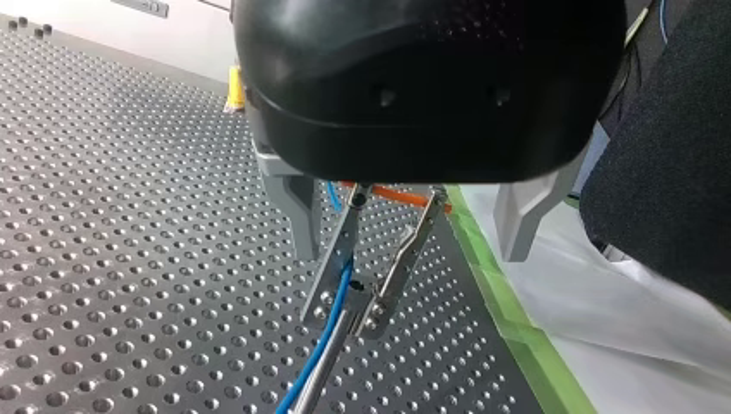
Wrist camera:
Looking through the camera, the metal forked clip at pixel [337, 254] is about 174 mm away.
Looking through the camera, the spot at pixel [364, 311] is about 191 mm away.
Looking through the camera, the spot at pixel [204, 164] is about 511 mm away.
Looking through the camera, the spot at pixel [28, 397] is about 240 mm away.
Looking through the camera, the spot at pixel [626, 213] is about 802 mm away.
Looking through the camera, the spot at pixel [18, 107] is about 477 mm away.
